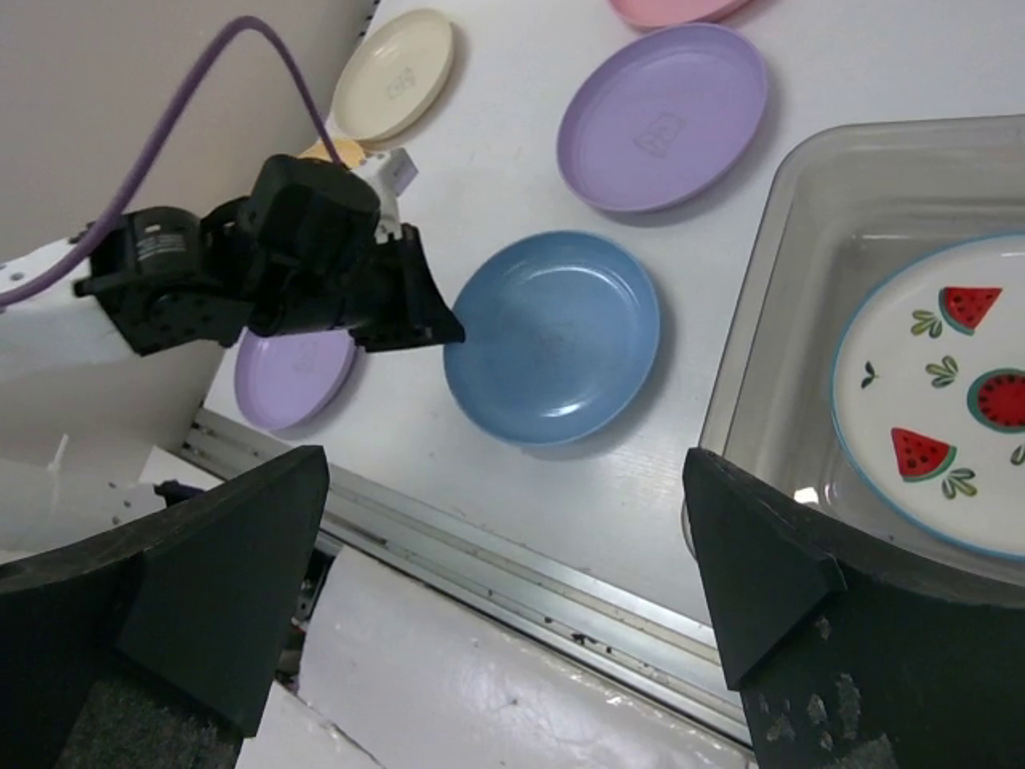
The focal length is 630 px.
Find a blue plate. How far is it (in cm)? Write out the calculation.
Position in the image: (556, 311)
Endpoints: (551, 233), (551, 444)
Apparent span = 444 - 233 = 211 px
Real span ~ 19.6 cm
Depth = focal length * real span / apparent span = 630 * 19.6 / 211 = 58.5 cm
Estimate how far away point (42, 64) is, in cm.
67.9
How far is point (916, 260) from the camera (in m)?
0.43
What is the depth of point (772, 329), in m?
0.43
